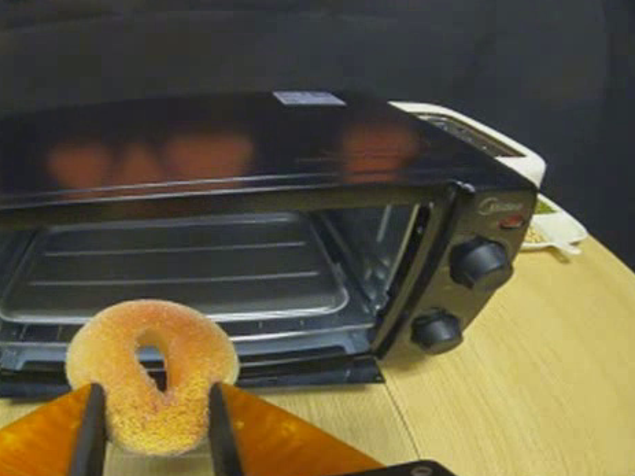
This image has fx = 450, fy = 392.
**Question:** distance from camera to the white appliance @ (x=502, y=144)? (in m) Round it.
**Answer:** 0.48 meters

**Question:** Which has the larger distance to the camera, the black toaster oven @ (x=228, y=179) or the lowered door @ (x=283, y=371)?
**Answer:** the lowered door

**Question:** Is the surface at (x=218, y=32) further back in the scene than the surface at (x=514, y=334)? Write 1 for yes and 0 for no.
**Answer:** 1

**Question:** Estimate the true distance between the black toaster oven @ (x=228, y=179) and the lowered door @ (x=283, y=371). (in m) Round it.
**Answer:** 0.17 meters

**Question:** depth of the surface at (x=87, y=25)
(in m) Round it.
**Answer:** 0.65 meters

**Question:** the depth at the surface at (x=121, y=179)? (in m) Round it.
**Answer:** 0.21 meters

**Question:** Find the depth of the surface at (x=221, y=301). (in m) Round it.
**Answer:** 0.32 meters

